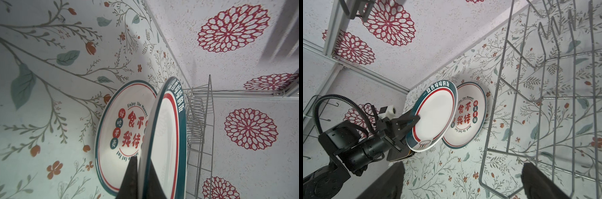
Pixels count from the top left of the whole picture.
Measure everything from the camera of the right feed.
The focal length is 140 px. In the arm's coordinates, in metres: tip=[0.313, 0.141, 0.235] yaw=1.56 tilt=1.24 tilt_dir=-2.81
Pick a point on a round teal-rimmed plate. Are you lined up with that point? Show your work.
Round teal-rimmed plate: pixel (435, 114)
Going straight down, the gripper lands at: (558, 185)
Offset right in the image ≈ -0.241 m
Offset up in the image ≈ 0.179 m
Image right, in the arm's axes = (cos(yaw), sin(yaw)) = (cos(1.56), sin(1.56)) = (0.011, 1.000)
Image up, in the arm's axes = (-sin(yaw), cos(yaw)) = (-1.000, 0.011)
Move = offset right · image right + offset up · image up = -0.241 · (0.011, 1.000) + 0.179 · (-1.000, 0.011) = (-0.182, -0.239) m
New position = tip + move = (0.313, 0.141) + (-0.182, -0.239) = (0.131, -0.098) m
Length of the move = √((-0.182)² + (-0.239)²) = 0.300 m
Lined up (within 0.02 m)? 0.300 ≥ 0.02, so no
